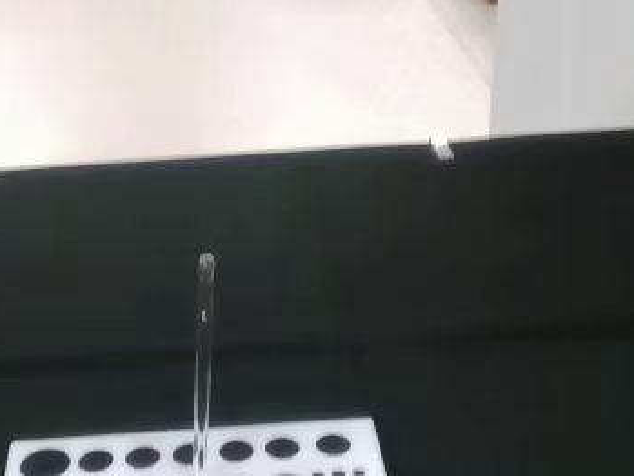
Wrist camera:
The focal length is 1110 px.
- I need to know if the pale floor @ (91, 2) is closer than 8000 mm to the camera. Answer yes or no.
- Yes.
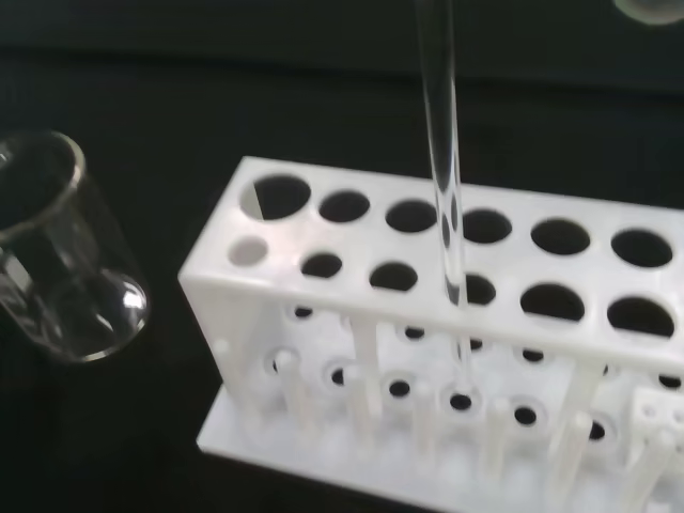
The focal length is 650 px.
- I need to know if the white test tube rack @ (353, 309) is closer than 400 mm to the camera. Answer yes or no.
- Yes.
